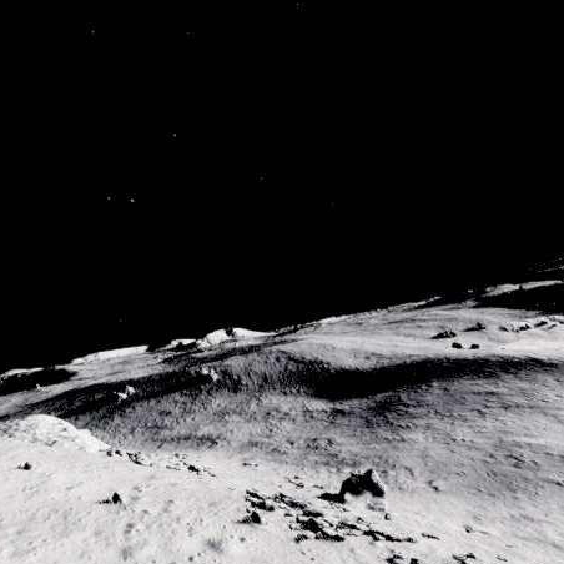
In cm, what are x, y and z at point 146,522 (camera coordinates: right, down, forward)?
(-580, 1033, 1647)

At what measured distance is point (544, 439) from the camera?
38714 millimetres

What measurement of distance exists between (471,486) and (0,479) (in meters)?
31.0

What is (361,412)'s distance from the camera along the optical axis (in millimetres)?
65279

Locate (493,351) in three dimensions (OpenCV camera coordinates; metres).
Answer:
(41.88, 14.30, 80.97)

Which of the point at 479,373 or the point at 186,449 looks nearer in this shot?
the point at 186,449

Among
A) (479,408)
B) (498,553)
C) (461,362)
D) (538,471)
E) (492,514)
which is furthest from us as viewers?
(461,362)

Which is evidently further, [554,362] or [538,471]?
[554,362]

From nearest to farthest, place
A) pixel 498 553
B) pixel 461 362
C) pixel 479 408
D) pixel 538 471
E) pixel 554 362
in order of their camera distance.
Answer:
pixel 498 553
pixel 538 471
pixel 479 408
pixel 554 362
pixel 461 362

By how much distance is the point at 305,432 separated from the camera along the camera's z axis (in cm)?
6016

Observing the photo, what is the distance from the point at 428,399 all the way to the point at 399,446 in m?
20.7

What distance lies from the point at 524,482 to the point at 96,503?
28966 millimetres

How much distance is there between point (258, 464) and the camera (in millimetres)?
42543

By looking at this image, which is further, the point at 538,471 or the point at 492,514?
the point at 538,471

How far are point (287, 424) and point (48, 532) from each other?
5474 centimetres

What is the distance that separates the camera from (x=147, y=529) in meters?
15.7

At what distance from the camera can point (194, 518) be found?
17.7m

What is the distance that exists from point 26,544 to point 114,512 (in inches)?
162

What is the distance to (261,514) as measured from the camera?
19293 millimetres

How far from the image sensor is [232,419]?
246ft

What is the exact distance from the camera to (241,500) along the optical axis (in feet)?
71.8

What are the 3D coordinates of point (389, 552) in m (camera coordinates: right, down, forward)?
(4.34, 11.05, 16.05)

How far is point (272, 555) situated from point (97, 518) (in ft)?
25.1
